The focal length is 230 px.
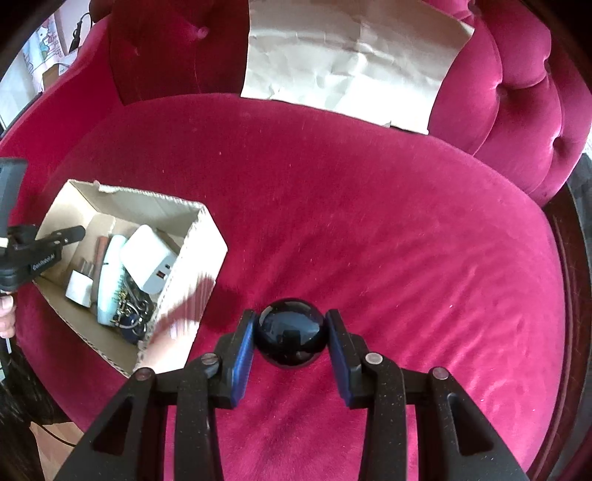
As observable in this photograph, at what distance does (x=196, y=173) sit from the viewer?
0.234 m

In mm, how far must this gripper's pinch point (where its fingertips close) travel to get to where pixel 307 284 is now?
62

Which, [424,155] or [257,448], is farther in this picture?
[424,155]

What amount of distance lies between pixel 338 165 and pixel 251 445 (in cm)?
28.9

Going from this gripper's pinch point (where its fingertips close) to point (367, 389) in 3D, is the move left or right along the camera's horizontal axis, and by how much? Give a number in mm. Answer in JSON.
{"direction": "right", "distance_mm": 24}

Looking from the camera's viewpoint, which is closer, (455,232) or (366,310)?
(366,310)

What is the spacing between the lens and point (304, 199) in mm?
221

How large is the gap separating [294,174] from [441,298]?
19.7 centimetres

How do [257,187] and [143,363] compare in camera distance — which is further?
[257,187]

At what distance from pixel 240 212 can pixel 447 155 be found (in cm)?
31.1

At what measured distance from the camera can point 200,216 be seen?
0.135 metres

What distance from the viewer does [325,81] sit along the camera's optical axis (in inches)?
10.74

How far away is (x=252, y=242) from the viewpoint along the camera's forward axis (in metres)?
0.203

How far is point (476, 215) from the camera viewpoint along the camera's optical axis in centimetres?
21.8

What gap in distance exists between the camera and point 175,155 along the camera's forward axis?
0.248 m

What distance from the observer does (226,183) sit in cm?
22.8

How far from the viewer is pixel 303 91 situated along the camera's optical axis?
11.40 inches

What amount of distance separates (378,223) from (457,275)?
0.104 m

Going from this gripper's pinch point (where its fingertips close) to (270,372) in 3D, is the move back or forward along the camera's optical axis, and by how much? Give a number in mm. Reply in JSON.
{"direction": "forward", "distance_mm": 32}

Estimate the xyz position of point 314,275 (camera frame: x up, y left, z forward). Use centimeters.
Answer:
(-1.6, -1.9, 19.2)

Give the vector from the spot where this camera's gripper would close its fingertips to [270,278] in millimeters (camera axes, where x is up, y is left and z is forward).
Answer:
(18, 19, 62)

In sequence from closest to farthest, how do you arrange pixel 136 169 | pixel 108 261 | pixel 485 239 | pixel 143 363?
pixel 143 363 → pixel 108 261 → pixel 485 239 → pixel 136 169

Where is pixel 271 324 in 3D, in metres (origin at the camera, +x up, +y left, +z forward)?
(-0.032, 0.009, 0.102)

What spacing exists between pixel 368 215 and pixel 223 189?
0.497 ft

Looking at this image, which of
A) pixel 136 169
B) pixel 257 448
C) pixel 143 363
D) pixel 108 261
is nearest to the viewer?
pixel 143 363

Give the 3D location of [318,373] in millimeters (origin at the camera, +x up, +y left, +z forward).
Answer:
(-92, -21, 162)

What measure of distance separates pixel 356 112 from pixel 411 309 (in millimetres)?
285
